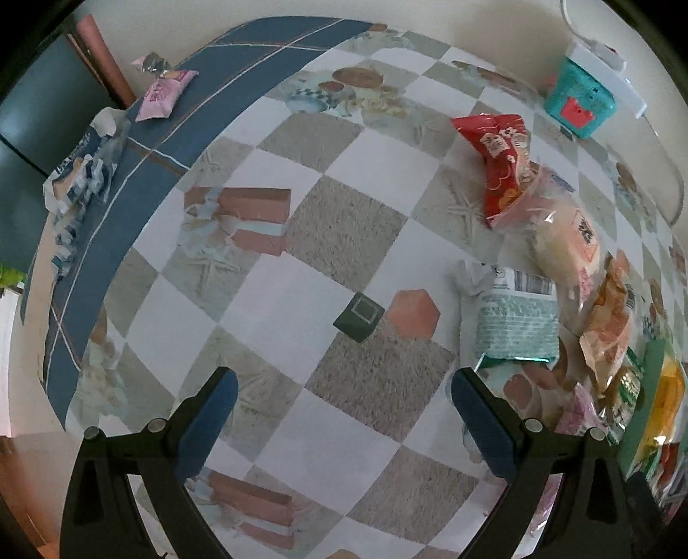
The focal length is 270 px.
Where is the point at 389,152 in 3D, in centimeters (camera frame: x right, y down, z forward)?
(3.5, -10.7, 17.5)

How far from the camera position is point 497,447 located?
65 millimetres

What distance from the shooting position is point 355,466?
0.13m

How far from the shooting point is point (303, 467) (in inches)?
5.18

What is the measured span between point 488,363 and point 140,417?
24.3 centimetres

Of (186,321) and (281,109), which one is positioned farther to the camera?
(281,109)

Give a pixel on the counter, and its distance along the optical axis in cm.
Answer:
[344,241], 16.0 cm

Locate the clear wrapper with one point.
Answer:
[559,224]

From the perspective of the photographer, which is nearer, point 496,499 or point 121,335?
point 496,499

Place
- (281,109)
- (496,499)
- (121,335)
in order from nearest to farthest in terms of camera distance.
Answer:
(496,499) → (121,335) → (281,109)

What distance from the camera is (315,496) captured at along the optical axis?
127 millimetres

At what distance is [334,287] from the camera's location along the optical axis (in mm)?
154

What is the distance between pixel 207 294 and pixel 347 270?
9.2 centimetres

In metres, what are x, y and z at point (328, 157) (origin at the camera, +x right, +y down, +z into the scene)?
(-0.011, -0.102, 0.176)

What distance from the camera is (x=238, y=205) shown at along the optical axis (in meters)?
0.17

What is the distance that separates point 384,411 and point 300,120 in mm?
227

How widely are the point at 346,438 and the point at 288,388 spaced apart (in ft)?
0.15

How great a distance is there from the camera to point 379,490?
0.416ft

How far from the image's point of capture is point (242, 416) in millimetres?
139
